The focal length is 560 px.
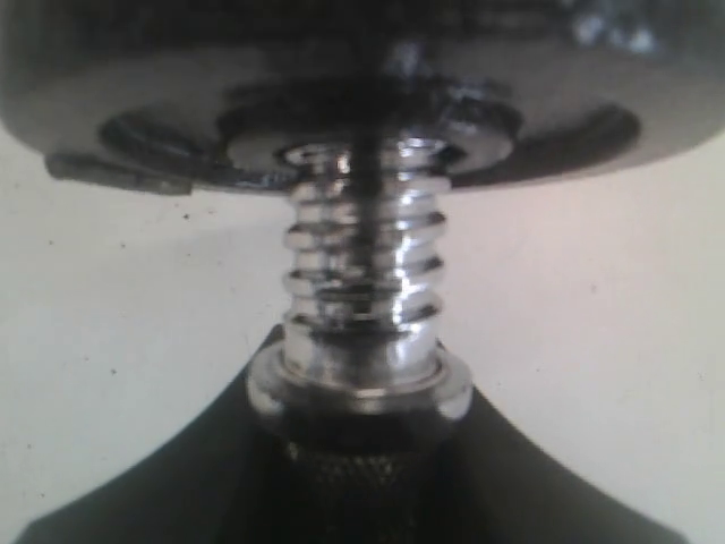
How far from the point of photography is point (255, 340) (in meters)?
0.177

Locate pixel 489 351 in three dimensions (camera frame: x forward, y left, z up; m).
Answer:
(0.217, -0.050, -0.040)

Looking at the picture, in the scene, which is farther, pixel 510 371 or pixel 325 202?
pixel 510 371

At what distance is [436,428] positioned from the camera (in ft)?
0.247

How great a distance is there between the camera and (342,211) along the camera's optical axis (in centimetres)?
7.5

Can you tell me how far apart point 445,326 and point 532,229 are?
0.198ft

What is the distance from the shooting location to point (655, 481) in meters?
0.242

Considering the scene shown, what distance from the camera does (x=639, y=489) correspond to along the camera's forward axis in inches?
9.36

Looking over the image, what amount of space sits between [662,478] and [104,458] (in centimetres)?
22.4

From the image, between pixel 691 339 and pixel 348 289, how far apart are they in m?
0.248

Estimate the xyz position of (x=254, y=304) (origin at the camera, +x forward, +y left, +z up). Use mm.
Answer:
(178, 34, -17)

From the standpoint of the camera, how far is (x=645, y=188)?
268 mm

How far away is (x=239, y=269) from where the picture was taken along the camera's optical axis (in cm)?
17.7

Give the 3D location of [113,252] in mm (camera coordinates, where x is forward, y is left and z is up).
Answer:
(161, 71, -1)

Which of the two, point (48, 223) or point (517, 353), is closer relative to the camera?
point (48, 223)

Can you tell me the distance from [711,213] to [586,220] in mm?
87

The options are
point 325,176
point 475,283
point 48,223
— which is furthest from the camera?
point 475,283

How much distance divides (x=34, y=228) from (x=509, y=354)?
0.168 meters

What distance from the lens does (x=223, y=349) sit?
172 millimetres

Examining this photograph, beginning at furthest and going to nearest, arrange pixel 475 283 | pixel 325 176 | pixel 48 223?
pixel 475 283
pixel 48 223
pixel 325 176

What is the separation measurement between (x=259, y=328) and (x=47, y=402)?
6.1 centimetres

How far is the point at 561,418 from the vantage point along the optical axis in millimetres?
226

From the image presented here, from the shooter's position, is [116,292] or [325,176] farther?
[116,292]
